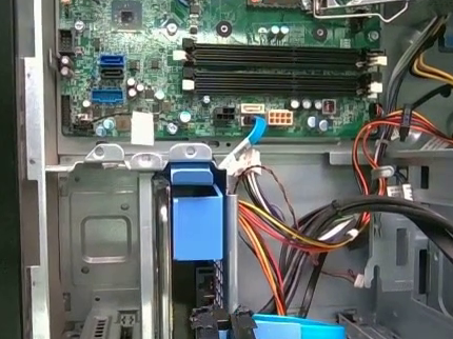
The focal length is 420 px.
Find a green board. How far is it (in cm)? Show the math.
Position in the image: (123, 15)
Opposite edges: (62, 30), (379, 30)
Size in the image = 379 - 62 = 317 px
Real size: about 24.2 cm
Distance = focal length * real size / size in the image = 420 * 24.2 / 317 = 32.1 cm
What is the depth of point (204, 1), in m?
0.31
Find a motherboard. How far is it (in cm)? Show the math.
Position in the image: (189, 31)
Opposite edges: (58, 30), (379, 30)
Size in the image = 379 - 58 = 321 px
Real size: about 24.5 cm
Distance = focal length * real size / size in the image = 420 * 24.5 / 321 = 32.1 cm
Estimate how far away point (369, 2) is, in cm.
30.7
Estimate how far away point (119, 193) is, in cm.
32.1
